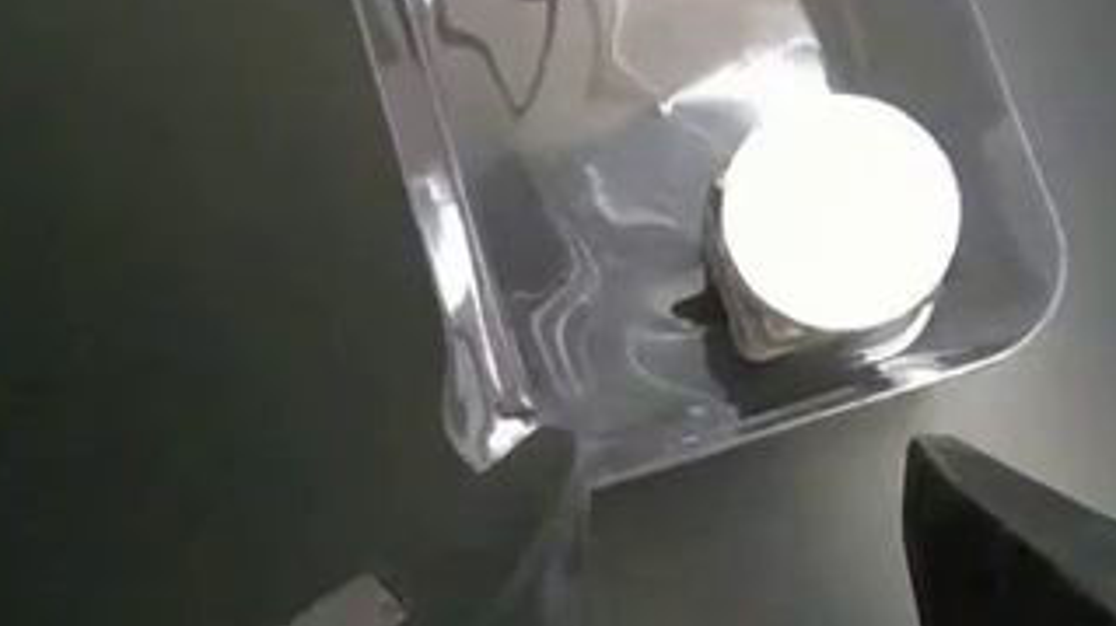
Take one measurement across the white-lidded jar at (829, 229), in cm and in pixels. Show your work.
Physical size ≈ 4.6 cm
Opposite edges: (708, 229), (960, 229)
Apparent size = 960 − 708 = 252 px
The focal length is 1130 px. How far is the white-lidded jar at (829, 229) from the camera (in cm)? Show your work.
Distance from the camera = focal length × physical size ÷ apparent size = 1130 × 4.6 ÷ 252 = 20.6 cm
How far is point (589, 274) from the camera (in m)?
0.330
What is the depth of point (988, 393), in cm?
32.2
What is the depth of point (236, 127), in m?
0.343
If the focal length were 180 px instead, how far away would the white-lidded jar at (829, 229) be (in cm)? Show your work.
Distance from the camera = focal length × physical size ÷ apparent size = 180 × 4.6 ÷ 252 = 3.3 cm
